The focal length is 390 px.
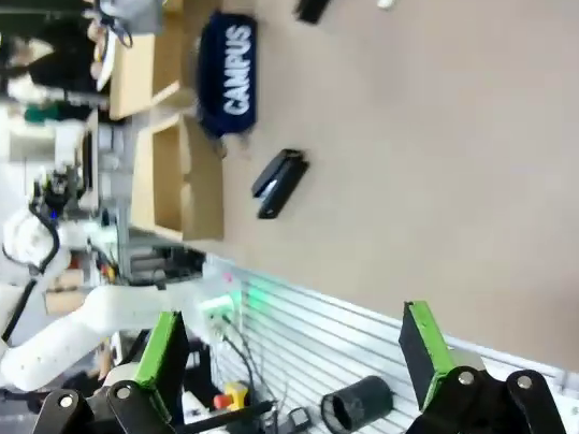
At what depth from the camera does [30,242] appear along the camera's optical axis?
3.118ft

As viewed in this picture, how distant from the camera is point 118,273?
2.294 metres

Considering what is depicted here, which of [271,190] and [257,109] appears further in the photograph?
[257,109]

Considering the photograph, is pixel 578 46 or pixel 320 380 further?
pixel 320 380

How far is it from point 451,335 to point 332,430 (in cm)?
32.7

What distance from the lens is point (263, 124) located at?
61.2 cm

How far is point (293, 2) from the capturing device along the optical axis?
1.735ft

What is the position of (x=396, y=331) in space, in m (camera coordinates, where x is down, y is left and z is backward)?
(0.180, -0.171, -0.586)

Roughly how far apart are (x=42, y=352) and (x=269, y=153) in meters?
0.673

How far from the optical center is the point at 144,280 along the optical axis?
2.506m

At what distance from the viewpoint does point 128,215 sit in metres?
2.376

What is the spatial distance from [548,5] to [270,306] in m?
0.799

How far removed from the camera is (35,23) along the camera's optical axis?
453.0 centimetres

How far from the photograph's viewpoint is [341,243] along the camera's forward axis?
19.05 inches

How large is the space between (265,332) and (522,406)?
2.849ft

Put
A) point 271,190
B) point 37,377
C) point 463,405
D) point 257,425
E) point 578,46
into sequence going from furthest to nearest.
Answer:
point 257,425 → point 37,377 → point 271,190 → point 578,46 → point 463,405

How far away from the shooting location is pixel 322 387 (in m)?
0.745

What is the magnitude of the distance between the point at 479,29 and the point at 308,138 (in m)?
0.273

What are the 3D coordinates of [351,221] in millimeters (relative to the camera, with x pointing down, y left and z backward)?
(6, -75, -466)

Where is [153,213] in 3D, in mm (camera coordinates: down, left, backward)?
(-8, 305, -838)

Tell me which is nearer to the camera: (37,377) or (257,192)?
(257,192)

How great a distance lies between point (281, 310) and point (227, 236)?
229 mm

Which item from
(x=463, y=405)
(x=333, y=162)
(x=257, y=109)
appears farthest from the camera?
(x=257, y=109)
